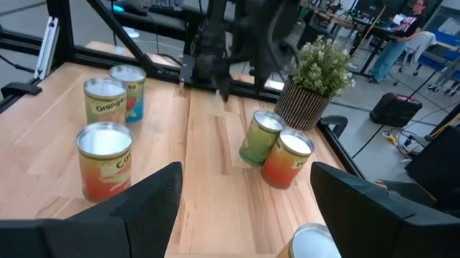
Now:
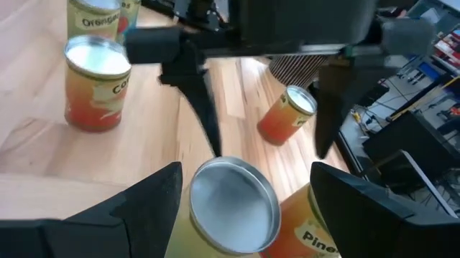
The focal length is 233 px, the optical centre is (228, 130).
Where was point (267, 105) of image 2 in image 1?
hidden
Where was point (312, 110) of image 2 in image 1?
[309, 151]
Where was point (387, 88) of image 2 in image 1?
[420, 104]
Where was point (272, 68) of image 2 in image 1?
[277, 112]
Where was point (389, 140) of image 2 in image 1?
[435, 160]
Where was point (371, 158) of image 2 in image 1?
[420, 183]
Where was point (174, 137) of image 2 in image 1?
hidden
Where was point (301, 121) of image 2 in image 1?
[300, 163]
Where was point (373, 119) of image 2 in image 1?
[411, 139]
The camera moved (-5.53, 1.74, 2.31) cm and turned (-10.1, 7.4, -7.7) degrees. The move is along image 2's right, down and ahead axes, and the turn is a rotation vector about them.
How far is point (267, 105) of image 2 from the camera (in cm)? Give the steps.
Same point in image 1: hidden, so can't triangulate
Estimated depth ≈ 53.2 cm
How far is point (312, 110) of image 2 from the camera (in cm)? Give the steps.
Same point in image 1: (309, 151)
Lens distortion: small
With the camera's turn undone = (309, 151) rotated by (10.1, -7.4, 7.7) degrees = (276, 118)
Shift in x = 276 − 312 = -36 px
Pixels from centre = 276 − 228 = 48 px
Depth = (focal length × move right − pixels from centre × move ahead) ÷ shift = (233 × (-5.53) − 48 × 2.31) ÷ (-36) = (-1288.49 − 110.88) ÷ (-36) = -1399.37 ÷ (-36) = 38.9 cm
